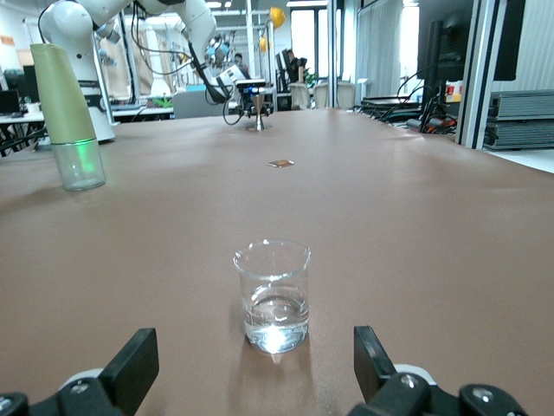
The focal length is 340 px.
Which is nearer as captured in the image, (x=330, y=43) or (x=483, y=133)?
(x=483, y=133)

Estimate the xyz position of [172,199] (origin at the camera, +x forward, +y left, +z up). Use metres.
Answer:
(0.519, 0.165, 0.015)

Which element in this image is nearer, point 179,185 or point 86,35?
point 179,185

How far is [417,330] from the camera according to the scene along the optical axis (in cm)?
22.9

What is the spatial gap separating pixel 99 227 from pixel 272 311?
0.317 m

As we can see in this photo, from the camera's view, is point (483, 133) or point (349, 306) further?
point (483, 133)

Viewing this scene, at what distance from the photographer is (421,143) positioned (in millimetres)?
811

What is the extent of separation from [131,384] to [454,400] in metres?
0.110

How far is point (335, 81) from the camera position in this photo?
1.730m

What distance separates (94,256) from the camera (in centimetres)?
35.7

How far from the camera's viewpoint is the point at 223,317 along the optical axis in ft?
0.832

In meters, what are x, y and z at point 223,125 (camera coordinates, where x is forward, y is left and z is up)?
(1.386, 0.229, 0.347)

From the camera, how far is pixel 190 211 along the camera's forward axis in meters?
0.470

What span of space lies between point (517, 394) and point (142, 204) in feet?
1.584

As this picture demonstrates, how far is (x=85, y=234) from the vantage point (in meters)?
0.410

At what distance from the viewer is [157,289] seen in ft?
0.956

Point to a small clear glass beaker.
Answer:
(273,295)

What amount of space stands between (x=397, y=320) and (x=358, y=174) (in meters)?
0.386
